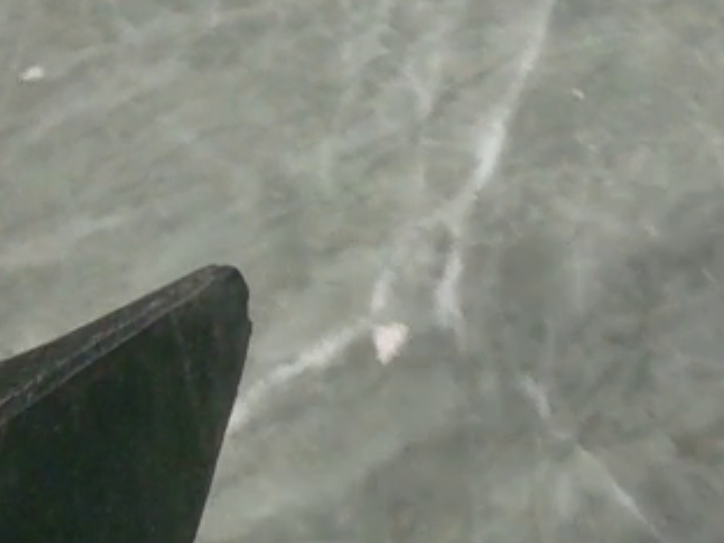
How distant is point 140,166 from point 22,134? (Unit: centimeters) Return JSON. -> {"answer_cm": 3.6}
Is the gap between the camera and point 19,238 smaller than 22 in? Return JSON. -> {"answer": true}
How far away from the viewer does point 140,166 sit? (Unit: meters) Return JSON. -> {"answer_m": 0.273}
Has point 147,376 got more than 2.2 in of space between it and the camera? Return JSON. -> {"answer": true}
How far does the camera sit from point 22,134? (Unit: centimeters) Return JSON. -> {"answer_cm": 28.7}
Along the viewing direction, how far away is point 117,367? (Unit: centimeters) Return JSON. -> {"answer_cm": 11.7}
